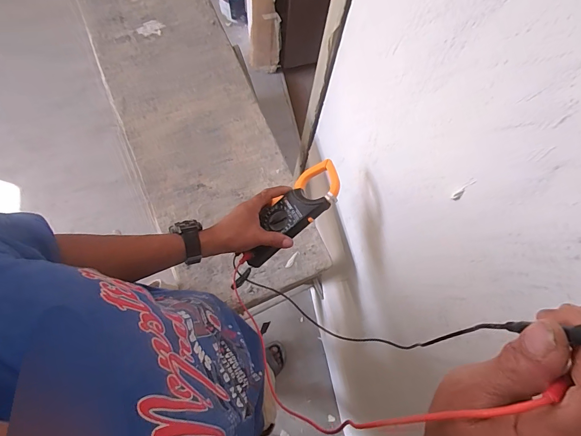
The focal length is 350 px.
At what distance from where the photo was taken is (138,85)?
916 mm

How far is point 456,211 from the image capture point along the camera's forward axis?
0.41 meters

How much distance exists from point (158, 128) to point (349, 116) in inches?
19.66

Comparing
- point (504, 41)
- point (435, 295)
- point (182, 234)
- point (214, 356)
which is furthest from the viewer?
point (182, 234)

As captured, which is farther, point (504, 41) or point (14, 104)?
point (14, 104)

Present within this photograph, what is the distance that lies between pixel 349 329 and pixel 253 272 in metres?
0.57

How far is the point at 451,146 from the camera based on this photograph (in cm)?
38.4

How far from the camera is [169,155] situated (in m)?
0.87

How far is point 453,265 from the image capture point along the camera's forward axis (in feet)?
1.41

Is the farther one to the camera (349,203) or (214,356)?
(349,203)

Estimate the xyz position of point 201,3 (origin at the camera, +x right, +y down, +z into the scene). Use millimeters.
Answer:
(-262, -627, 1012)

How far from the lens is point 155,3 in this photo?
1.00m

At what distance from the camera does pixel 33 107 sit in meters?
1.72

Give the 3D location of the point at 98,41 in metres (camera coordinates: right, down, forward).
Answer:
(-0.526, -0.484, 0.949)

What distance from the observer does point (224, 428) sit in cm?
32.4

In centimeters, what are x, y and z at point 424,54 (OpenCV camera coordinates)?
(15.4, -18.7, 39.5)

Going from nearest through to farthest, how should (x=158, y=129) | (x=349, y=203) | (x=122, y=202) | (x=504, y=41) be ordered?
(x=504, y=41), (x=349, y=203), (x=158, y=129), (x=122, y=202)

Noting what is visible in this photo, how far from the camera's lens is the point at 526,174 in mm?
292

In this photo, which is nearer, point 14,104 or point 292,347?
point 292,347

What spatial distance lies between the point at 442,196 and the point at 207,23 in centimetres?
87.8

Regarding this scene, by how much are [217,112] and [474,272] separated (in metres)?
0.74

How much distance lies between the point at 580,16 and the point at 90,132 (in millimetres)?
1974

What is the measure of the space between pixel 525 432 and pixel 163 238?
491 mm
